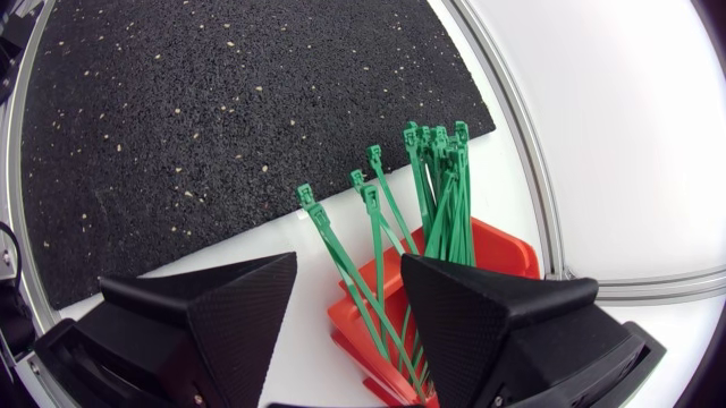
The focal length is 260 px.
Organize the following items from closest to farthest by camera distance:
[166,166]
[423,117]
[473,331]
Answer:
1. [473,331]
2. [166,166]
3. [423,117]

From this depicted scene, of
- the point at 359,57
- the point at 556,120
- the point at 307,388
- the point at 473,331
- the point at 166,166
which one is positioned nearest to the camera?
the point at 473,331

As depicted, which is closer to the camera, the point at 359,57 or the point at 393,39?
the point at 359,57

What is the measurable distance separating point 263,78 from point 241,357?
0.211 meters

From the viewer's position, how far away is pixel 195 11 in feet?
0.582

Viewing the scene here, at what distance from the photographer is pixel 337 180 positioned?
220mm

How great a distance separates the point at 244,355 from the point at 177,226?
134mm

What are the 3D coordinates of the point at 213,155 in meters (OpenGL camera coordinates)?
(-0.107, 0.027, -0.178)

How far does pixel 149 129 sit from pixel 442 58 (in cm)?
36.2

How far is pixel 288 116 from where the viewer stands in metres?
0.209

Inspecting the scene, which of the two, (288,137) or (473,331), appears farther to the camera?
(288,137)

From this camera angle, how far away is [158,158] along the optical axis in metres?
0.157

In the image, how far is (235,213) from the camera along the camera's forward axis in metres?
0.180

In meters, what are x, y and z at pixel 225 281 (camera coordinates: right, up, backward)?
(-0.035, -0.025, -0.062)

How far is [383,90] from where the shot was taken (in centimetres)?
25.8

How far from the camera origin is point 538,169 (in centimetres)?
37.5

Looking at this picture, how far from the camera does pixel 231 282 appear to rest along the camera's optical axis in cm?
6.2

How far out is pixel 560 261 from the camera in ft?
1.241

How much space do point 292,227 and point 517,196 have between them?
0.370 meters

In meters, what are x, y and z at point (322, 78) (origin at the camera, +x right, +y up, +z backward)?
(-0.028, 0.107, -0.228)

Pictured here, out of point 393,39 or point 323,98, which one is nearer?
point 323,98

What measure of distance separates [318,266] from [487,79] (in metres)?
0.422

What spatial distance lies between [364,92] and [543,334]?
0.813 ft
